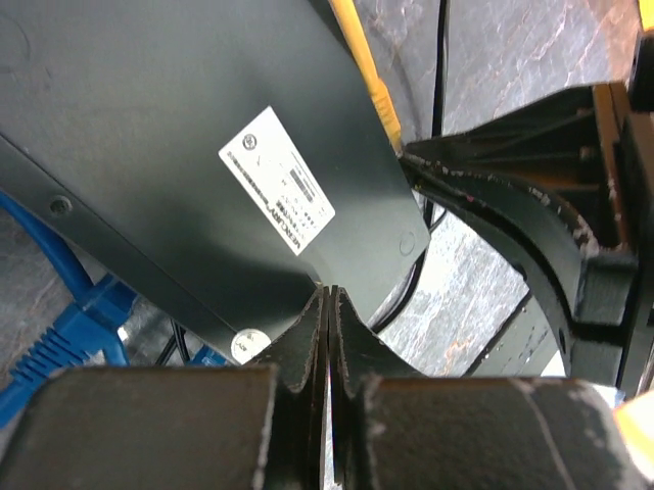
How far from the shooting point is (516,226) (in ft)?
0.451

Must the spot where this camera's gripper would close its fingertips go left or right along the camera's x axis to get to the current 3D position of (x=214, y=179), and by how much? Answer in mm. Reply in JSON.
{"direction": "left", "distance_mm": 30}

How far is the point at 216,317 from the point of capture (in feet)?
0.393

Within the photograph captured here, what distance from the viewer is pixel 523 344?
358 millimetres

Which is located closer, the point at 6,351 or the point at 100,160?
the point at 100,160

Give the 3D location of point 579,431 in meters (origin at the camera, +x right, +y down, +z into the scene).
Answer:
(0.019, 0.014, 0.031)

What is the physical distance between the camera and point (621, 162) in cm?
10.8

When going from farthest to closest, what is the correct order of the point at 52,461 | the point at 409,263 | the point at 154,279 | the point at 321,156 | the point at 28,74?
1. the point at 409,263
2. the point at 321,156
3. the point at 154,279
4. the point at 28,74
5. the point at 52,461

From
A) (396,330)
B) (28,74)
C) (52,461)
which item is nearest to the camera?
(52,461)

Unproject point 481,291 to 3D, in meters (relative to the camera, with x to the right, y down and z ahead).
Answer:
(0.107, 0.032, 0.287)

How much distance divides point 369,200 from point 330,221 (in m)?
0.020

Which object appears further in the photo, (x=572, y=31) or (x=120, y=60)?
(x=572, y=31)

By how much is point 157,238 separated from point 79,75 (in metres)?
0.040

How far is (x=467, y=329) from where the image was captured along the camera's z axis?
29.1 cm

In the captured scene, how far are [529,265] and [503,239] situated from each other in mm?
14

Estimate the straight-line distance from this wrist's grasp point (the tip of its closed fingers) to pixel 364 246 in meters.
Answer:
0.025

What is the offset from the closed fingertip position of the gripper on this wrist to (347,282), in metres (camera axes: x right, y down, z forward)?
(0.008, -0.005, 0.007)

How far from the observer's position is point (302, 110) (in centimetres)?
12.1

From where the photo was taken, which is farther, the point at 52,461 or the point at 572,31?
the point at 572,31

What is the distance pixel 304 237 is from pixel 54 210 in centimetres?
7.1

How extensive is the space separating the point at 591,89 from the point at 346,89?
0.302ft

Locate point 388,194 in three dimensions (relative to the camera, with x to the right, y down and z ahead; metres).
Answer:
(0.022, -0.021, 0.160)

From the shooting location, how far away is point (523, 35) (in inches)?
8.89

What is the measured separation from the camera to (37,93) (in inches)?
3.09

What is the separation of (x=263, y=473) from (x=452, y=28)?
0.693 ft

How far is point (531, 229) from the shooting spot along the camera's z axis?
0.123 m

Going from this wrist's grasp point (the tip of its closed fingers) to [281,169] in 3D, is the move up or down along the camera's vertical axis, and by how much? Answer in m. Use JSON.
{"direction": "up", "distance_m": 0.042}
